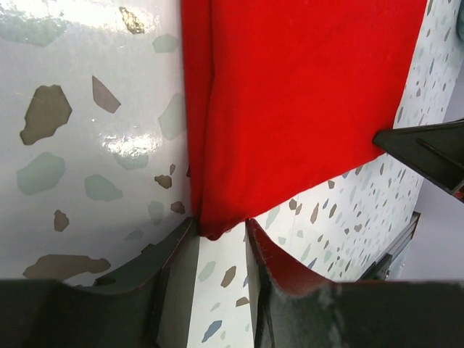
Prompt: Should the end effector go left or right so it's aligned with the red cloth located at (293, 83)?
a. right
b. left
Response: a.

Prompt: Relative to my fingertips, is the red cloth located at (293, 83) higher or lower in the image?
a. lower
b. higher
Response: b.

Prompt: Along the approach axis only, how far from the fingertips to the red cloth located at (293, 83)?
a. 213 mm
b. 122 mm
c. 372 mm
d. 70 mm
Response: d.

